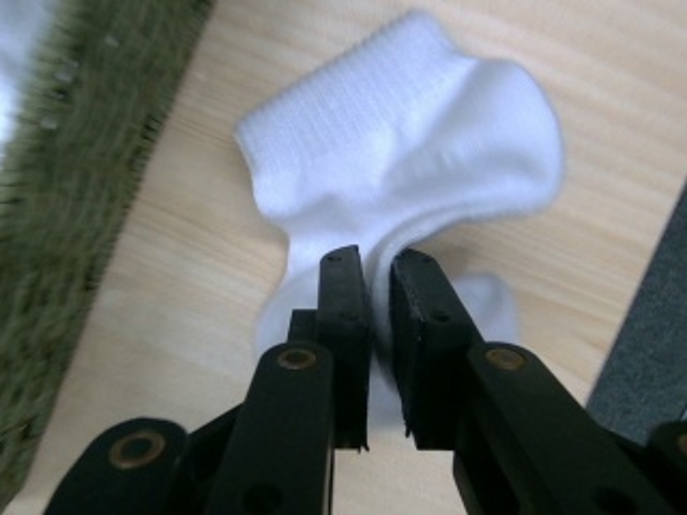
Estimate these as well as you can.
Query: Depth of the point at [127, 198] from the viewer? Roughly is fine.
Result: Approx. 0.16 meters
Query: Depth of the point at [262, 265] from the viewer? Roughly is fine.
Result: Approx. 0.17 meters
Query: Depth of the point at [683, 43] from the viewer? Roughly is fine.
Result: Approx. 0.17 meters
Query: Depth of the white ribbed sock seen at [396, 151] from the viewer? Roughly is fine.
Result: Approx. 0.11 meters
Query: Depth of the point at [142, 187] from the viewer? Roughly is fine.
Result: Approx. 0.17 meters
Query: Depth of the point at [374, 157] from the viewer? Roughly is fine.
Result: Approx. 0.11 meters
